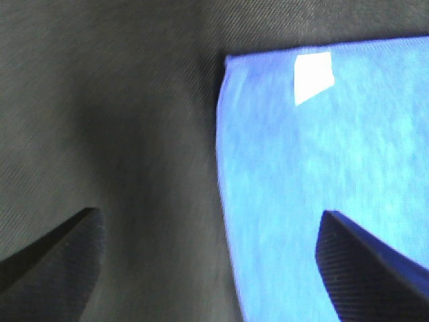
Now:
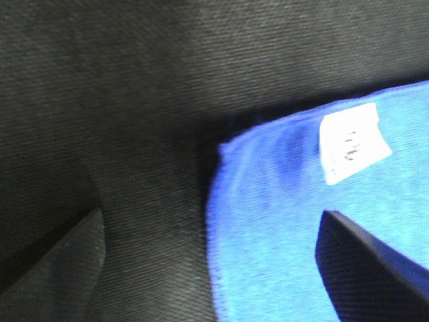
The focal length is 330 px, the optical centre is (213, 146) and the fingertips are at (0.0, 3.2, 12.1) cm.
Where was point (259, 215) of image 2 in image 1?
[251, 122]
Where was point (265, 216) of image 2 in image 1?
[255, 124]
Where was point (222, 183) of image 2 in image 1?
[227, 92]
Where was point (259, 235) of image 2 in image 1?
[251, 137]
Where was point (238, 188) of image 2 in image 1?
[239, 101]
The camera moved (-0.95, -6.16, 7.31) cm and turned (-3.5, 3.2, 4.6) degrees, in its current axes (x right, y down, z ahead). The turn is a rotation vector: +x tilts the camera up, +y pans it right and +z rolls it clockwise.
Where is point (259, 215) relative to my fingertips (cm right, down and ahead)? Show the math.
Same point in image 1: (251, 122)
Lens distortion: small
Corrected for the turn = (251, 122) rotated by (3.5, -3.2, -4.6) degrees = (230, 100)
Disparity in y = 100 - 215 = -115 px
Pixels from centre = 100 - 146 = -46 px
Depth = (focal length * move down - pixels from centre * move ahead) / disparity = (330 * (-6.16) - (-46) * 7.31) / (-115) = (-2032.8 - (-336.26)) / (-115) = -1696.54 / (-115) = 14.8 cm
Right of the camera = (x - centre x) * depth / focal length = (259 - 213) * 14.8 / 330 = 2.1 cm
Down from the camera = (y - centre y) * depth / focal length = (215 - 146) * 14.8 / 330 = 3.1 cm
From the fingertips = (right, down, depth) - fingertips = (2.1, 3.1, 14.8) - (0.0, 3.2, 12.1) = (2.1, -0.1, 2.7) cm
Between the fingers? no
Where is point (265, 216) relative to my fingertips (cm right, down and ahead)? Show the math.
Same point in image 1: (255, 124)
Lens distortion: small
Corrected for the turn = (255, 124) rotated by (3.5, -3.2, -4.6) degrees = (234, 101)
Disparity in y = 101 - 216 = -115 px
Pixels from centre = 101 - 146 = -45 px
Depth = (focal length * move down - pixels from centre * move ahead) / disparity = (330 * (-6.16) - (-45) * 7.31) / (-115) = (-2032.8 - (-328.95)) / (-115) = -1703.85 / (-115) = 14.8 cm
Right of the camera = (x - centre x) * depth / focal length = (265 - 213) * 14.8 / 330 = 2.3 cm
Down from the camera = (y - centre y) * depth / focal length = (216 - 146) * 14.8 / 330 = 3.1 cm
From the fingertips = (right, down, depth) - fingertips = (2.3, 3.1, 14.8) - (0.0, 3.2, 12.1) = (2.3, -0.1, 2.7) cm
Between the fingers? no
